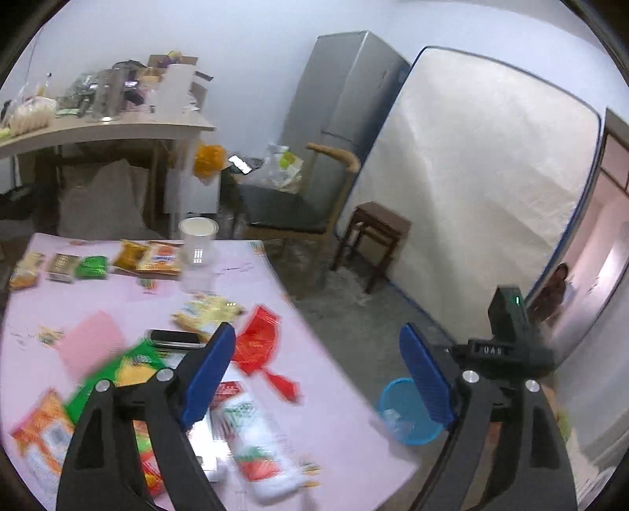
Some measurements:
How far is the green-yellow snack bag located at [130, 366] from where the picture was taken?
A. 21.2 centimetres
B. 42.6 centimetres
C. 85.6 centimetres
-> A
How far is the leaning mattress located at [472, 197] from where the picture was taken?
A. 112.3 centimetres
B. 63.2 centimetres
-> A
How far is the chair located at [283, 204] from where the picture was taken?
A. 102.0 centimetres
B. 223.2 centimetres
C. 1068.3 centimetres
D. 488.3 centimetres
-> A
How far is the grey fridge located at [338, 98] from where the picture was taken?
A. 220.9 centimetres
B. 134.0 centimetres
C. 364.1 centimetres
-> B
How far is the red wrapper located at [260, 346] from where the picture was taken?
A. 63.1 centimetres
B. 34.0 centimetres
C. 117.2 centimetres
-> B
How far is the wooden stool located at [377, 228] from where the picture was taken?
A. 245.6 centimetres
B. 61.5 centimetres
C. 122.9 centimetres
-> C
